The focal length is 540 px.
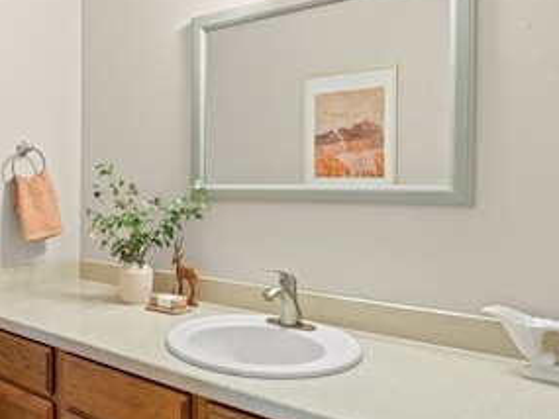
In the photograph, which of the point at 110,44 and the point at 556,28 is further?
the point at 110,44

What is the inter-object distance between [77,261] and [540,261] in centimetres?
165

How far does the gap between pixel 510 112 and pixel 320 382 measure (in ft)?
2.65

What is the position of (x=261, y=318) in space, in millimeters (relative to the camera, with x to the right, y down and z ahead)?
(-69, 322, 1643)

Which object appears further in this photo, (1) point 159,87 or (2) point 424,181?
(1) point 159,87

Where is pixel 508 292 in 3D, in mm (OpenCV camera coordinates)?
(530, 201, 1492)

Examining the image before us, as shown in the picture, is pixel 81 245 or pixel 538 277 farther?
pixel 81 245

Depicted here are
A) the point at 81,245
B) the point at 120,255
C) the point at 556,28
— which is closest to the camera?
the point at 556,28

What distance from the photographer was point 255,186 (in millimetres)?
1804

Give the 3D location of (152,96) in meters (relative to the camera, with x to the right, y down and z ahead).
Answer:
(-0.50, -0.44, 2.02)

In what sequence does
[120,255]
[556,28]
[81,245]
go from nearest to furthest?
[556,28] < [120,255] < [81,245]

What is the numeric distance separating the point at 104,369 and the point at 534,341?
0.99m

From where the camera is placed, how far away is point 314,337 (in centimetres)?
150

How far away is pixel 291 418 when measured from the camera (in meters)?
1.08

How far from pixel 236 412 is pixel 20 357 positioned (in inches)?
30.9

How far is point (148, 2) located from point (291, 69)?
69cm

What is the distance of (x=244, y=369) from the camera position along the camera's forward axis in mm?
1188

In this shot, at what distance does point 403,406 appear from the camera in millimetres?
1108

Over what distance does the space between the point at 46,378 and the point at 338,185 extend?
40.7 inches

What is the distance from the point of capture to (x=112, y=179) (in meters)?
2.14

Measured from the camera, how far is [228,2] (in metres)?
1.84

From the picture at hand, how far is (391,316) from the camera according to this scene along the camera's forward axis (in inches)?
63.0

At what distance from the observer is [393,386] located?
1213 millimetres
